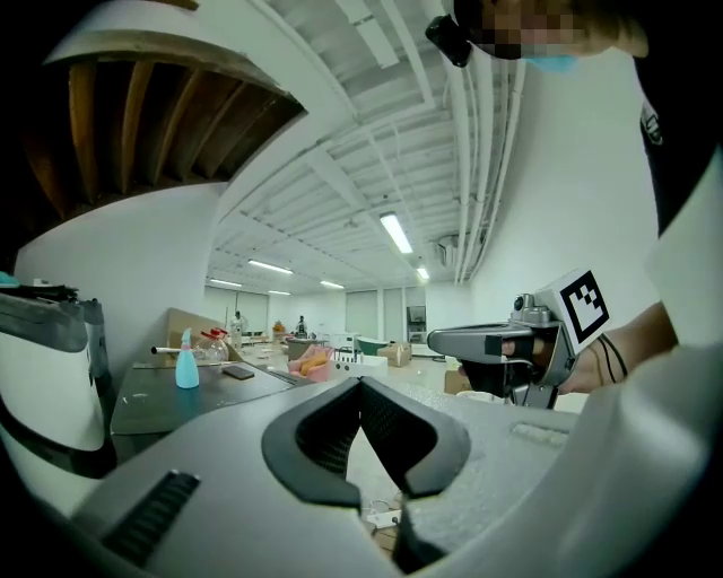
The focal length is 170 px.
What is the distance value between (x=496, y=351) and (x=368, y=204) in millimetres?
2403

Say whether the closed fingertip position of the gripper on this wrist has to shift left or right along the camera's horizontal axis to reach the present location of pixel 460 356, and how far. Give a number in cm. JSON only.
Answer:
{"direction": "right", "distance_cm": 8.6}

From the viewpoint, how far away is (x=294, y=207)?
7.525ft

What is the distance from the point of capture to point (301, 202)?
2.193 m

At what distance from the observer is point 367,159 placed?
151.2cm

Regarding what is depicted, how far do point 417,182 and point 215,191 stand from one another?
2.379 metres

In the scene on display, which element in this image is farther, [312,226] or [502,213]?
[312,226]

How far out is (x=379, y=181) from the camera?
1.824m

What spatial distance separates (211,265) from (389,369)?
627.0 centimetres

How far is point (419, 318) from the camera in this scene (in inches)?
218.22

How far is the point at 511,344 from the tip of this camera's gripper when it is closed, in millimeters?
134

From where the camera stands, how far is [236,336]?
5.112 meters

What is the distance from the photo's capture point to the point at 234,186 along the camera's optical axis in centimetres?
139.8

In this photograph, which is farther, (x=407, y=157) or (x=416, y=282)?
(x=416, y=282)

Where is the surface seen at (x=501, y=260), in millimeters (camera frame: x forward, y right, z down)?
(2026, 2067, -408)

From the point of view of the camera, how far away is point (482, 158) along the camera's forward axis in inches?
37.46

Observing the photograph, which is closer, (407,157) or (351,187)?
(407,157)

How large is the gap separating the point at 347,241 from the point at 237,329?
201.33 inches

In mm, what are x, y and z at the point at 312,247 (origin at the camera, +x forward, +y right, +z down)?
(3754, -1078, -930)

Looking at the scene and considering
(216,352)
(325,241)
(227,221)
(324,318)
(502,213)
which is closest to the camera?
(216,352)

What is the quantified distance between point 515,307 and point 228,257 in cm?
538.2

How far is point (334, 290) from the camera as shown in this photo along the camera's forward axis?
6.368 metres

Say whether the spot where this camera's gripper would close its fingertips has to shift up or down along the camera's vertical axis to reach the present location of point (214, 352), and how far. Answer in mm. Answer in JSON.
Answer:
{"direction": "down", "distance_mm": 377}

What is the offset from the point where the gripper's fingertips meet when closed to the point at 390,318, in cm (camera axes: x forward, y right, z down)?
(573.2, 108.6, 103.7)

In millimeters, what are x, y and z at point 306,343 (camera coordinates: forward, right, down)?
(4746, -1553, 1652)

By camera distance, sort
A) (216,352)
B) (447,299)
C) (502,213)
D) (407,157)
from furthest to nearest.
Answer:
(447,299) → (502,213) → (407,157) → (216,352)

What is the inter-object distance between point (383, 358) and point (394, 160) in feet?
11.517
